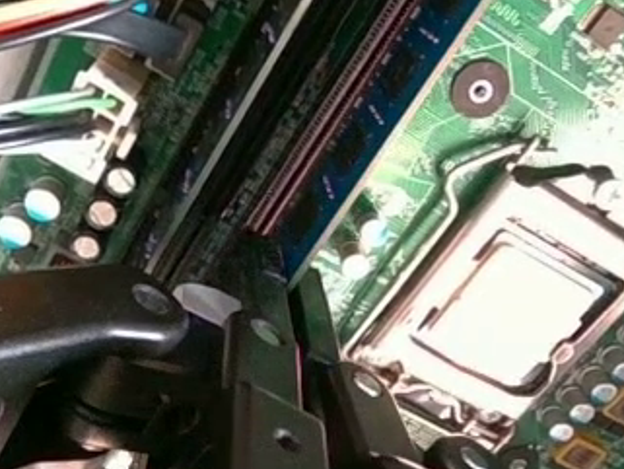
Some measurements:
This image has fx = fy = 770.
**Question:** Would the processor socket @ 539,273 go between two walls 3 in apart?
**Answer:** yes

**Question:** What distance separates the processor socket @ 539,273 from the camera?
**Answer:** 17.5 cm

